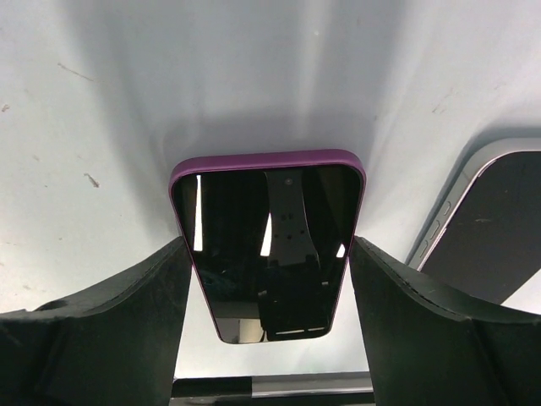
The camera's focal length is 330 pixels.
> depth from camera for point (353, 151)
Point (353, 151) sits about 126 mm away.
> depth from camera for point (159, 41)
Point (159, 41) sits about 96 mm away.
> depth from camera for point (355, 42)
Point (355, 42) sits about 100 mm away.
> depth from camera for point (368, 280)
Point (368, 280) sits about 120 mm away.
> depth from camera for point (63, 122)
Point (63, 122) sits about 110 mm away.
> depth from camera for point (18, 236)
Point (18, 236) sits about 144 mm away.
